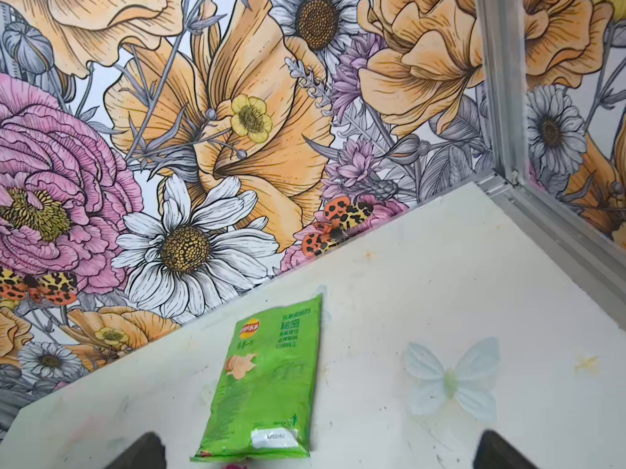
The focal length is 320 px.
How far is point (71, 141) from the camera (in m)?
0.452
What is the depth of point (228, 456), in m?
0.404
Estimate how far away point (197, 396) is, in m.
0.515
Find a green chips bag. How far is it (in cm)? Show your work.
Pixel: (270, 385)
Opposite edges: (249, 458), (264, 310)
Size in the image = √((264 - 249)² + (458 - 310)²) = 149 px
Physical size ≈ 21.3 cm
Distance from the camera = focal length · physical size / size in the image = 320 · 21.3 / 149 = 45.7 cm
